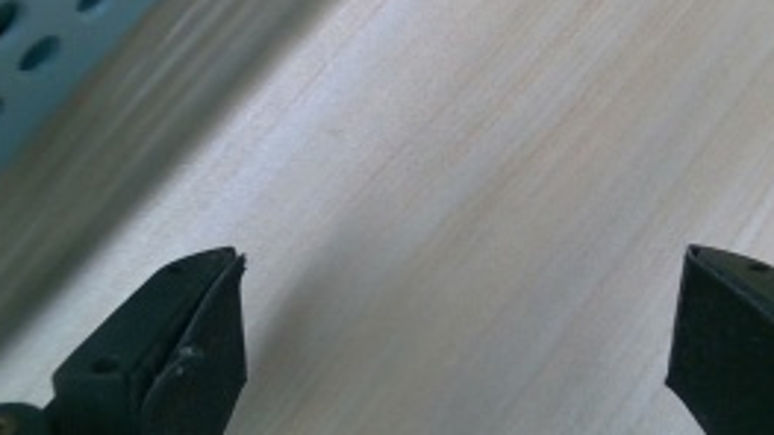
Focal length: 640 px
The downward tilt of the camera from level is 80 deg.
